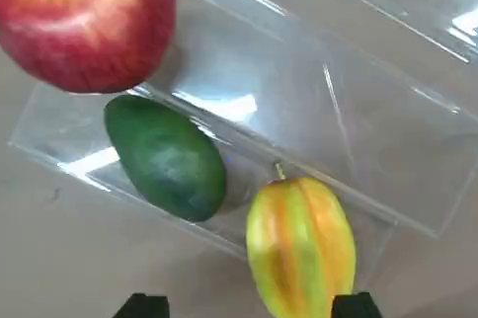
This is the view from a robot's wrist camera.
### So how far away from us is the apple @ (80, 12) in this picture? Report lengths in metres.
Close to 0.144 m.

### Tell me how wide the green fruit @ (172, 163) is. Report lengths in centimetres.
It measures about 5.3 cm.

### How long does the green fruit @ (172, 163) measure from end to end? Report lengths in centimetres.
around 9.7 cm

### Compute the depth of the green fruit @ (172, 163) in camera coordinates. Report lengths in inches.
Approximately 9.0 in.

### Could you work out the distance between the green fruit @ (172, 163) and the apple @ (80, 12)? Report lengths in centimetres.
About 10.1 cm apart.

